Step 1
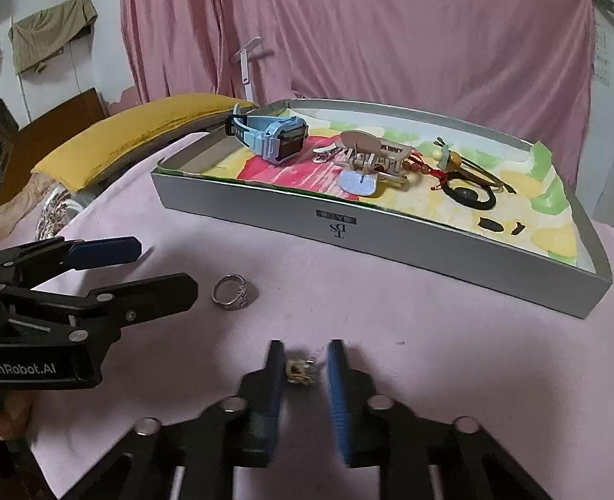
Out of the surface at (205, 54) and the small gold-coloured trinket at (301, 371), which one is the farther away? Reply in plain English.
That's the surface at (205, 54).
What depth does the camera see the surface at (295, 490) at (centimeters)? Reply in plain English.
8.0 cm.
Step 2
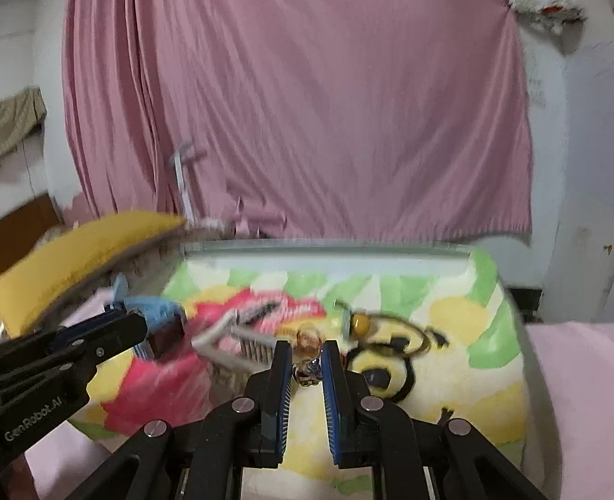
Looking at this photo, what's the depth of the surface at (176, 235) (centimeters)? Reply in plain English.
I'd say 84.4 cm.
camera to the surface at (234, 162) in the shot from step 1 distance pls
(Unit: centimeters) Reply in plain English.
Depth: 28.1 cm.
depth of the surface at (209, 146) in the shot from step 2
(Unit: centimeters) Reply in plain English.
I'd estimate 119.5 cm.
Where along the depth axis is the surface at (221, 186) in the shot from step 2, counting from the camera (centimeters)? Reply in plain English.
Looks like 127.4 cm.
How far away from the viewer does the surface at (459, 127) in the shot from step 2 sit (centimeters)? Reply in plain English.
That's 88.1 cm.
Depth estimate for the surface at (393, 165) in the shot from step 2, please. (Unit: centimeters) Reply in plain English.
Close to 103.9 cm.
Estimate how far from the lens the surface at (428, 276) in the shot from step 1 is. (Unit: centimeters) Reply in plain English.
About 15.5 cm from the camera.
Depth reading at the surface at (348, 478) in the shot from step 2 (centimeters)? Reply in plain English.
The surface at (348, 478) in the shot from step 2 sits about 11.3 cm away.
